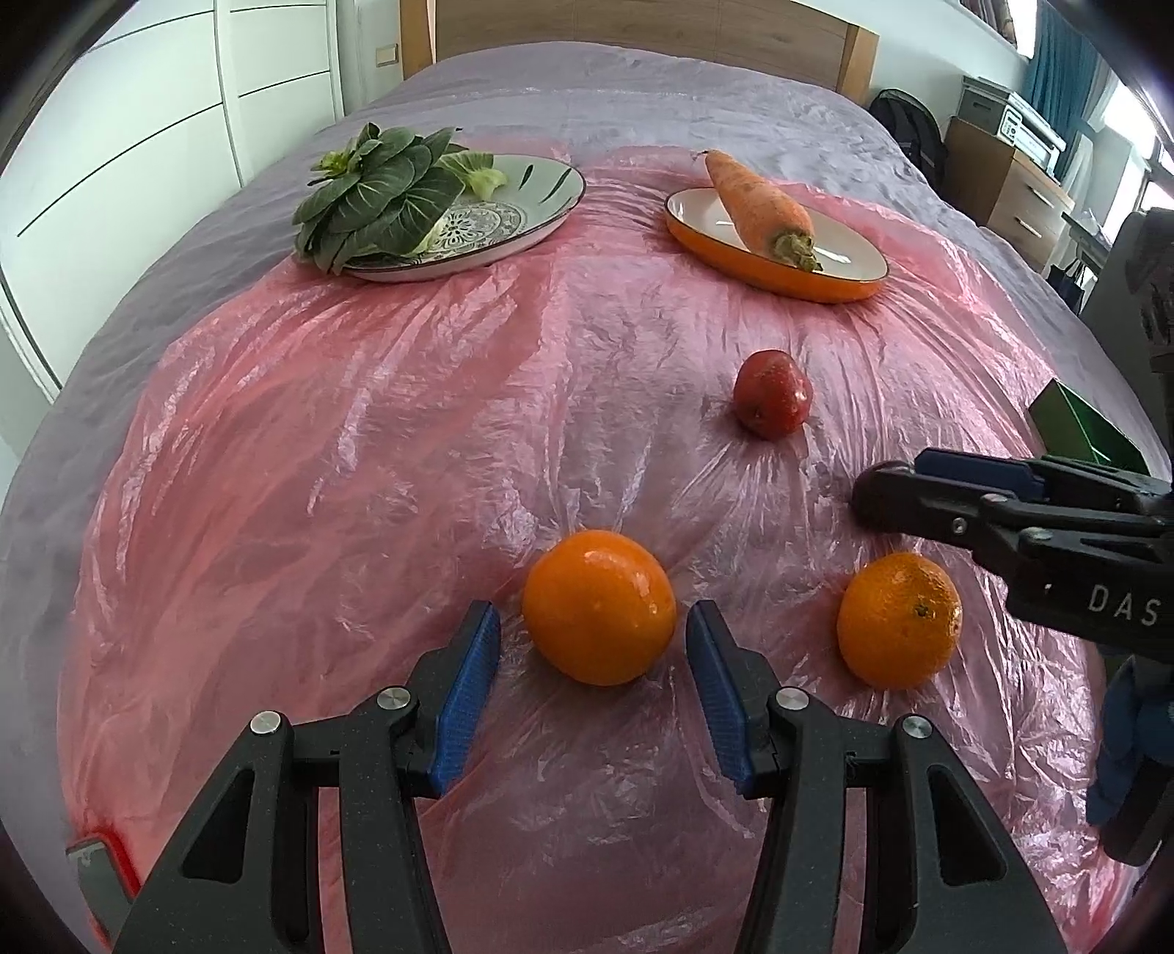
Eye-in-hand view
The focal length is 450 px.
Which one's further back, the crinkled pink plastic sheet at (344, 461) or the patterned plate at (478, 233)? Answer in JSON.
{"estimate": "patterned plate"}
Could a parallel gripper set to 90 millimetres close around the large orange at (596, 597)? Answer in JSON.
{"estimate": true}
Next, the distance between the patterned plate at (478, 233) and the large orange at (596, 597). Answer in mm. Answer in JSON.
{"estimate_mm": 274}
